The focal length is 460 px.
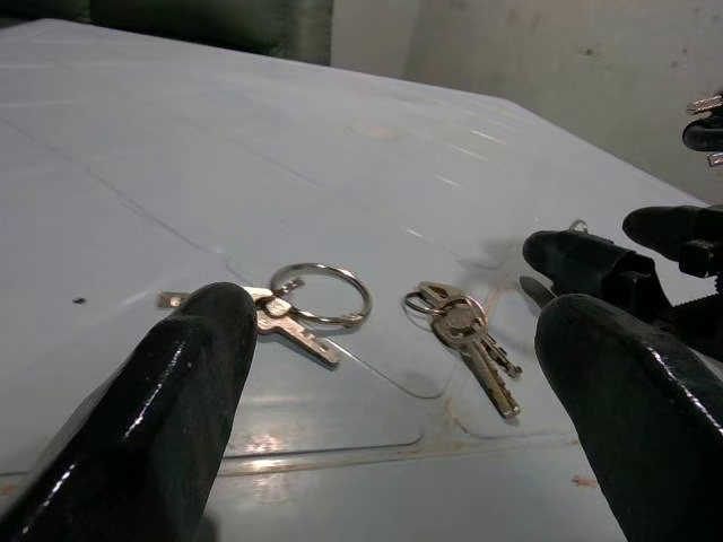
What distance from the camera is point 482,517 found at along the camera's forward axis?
0.400 feet

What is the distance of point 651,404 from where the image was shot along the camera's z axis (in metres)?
0.067

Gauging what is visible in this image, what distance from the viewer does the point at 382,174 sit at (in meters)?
0.354

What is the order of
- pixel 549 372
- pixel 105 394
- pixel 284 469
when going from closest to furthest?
pixel 105 394 < pixel 549 372 < pixel 284 469

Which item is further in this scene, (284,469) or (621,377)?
(284,469)

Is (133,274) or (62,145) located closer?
(133,274)

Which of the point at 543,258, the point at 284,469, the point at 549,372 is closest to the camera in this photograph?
the point at 549,372

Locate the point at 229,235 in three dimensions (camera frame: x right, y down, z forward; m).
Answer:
(-0.068, -0.014, 0.221)

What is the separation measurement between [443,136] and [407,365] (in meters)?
0.396

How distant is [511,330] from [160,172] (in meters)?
0.215

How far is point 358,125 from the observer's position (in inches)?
18.62

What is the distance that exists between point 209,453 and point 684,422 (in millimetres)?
71

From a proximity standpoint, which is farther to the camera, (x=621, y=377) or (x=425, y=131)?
(x=425, y=131)

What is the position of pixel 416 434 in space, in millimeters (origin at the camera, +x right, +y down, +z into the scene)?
(14, 53, 143)

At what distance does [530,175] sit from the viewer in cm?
44.8

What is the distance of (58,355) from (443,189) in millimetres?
282

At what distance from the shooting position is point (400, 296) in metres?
0.208

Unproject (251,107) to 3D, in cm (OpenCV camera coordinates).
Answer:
(-11.6, -15.4, 44.6)

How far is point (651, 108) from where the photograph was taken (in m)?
0.870

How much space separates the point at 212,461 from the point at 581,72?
114.0 centimetres

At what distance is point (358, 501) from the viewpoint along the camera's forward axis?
0.118 meters

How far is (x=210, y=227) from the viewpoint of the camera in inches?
8.80

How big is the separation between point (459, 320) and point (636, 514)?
4.91 inches
